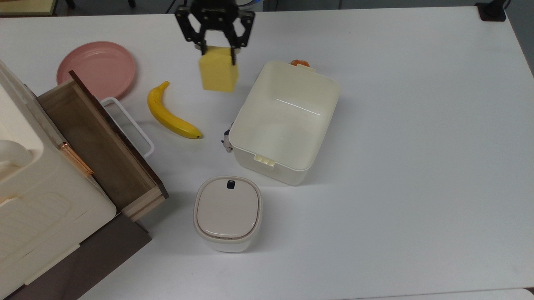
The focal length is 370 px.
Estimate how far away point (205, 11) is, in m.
0.64
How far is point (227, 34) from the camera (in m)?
0.66
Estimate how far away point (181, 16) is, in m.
0.65
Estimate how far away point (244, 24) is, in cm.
65.6
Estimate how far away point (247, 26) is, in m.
0.65
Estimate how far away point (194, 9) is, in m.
0.64
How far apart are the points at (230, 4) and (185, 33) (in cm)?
11.0
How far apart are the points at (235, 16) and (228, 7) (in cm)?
2.0
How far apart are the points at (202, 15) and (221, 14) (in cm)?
3.2
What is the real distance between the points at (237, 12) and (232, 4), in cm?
2.0
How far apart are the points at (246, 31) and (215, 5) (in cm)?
7.8
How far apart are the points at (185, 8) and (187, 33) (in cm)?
4.3
